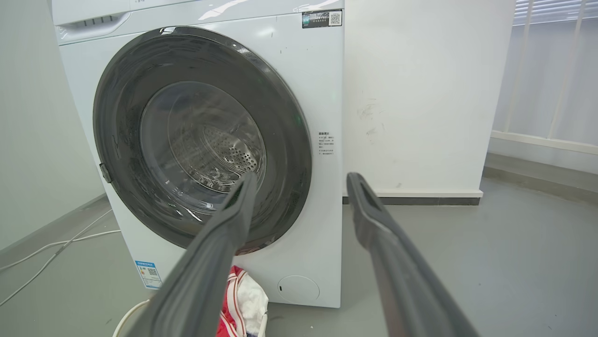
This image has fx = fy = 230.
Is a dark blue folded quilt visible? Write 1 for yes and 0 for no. 0
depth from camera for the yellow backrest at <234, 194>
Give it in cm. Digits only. no yellow backrest visible
